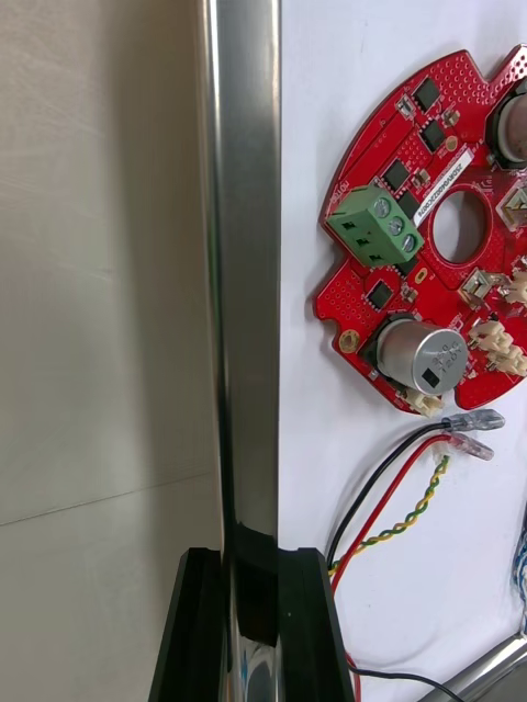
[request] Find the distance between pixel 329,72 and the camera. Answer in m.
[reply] Around 0.112 meters.
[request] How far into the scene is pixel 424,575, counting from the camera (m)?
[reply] It's about 0.205 meters away.
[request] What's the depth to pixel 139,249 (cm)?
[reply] Its depth is about 10.9 centimeters.
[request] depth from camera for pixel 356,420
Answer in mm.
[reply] It's 155 millimeters away.
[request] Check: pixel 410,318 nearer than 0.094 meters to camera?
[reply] No.
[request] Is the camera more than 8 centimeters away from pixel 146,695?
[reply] Yes.
